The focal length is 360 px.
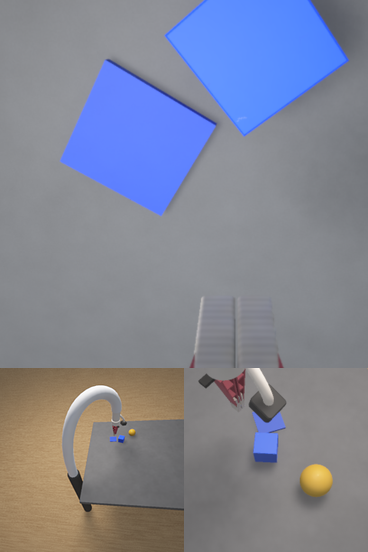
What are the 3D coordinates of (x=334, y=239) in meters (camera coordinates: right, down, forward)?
(0.077, 0.028, 0.179)

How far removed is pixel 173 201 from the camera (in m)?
0.187

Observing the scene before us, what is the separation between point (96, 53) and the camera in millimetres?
163

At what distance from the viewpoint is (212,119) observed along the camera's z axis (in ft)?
0.543

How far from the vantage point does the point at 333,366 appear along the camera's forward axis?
0.703 ft

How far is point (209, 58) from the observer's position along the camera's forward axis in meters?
0.115

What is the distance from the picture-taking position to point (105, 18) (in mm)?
156

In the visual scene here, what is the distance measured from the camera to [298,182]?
170 millimetres

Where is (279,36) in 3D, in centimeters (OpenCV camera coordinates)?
(3.0, -4.6, 10.8)

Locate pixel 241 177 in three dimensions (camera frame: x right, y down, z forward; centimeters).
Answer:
(2.8, -0.3, 17.5)

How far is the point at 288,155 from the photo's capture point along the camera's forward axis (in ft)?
0.543

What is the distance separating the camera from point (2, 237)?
0.214 meters
